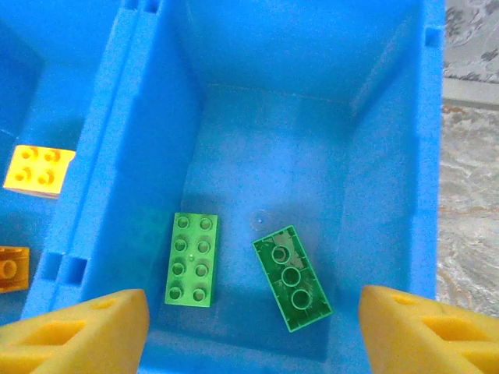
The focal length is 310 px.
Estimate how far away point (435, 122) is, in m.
0.138
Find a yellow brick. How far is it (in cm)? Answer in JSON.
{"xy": [39, 167], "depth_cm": 21.1}
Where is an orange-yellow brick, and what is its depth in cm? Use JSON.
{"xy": [14, 257], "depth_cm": 22.4}
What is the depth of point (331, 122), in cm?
25.3
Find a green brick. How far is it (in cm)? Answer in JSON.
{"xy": [299, 294], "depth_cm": 20.5}
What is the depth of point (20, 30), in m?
0.231
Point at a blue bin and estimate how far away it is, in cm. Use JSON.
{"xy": [267, 116], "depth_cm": 25.6}
